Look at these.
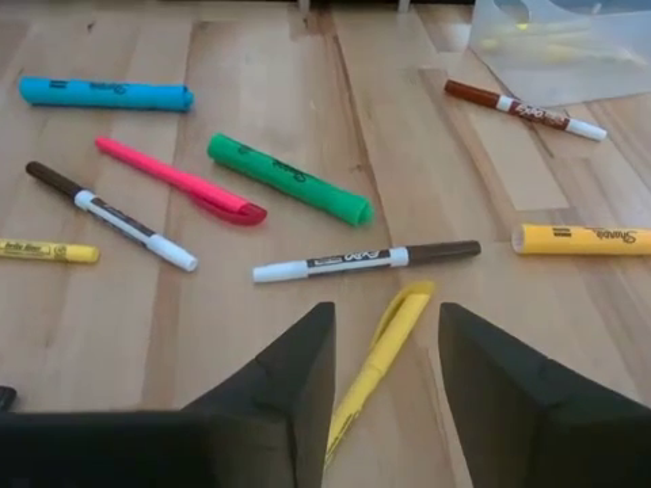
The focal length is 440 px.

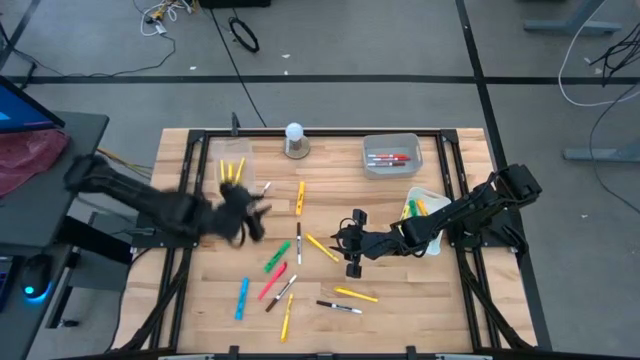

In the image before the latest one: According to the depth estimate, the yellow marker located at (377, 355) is 217 mm from the camera.
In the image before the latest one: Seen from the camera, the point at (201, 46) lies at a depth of 400 mm.
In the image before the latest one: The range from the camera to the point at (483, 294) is 253 mm.
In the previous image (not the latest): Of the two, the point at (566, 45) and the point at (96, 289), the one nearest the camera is the point at (96, 289).
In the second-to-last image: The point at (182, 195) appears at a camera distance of 289 mm.
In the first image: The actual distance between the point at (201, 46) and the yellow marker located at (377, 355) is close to 326 mm.
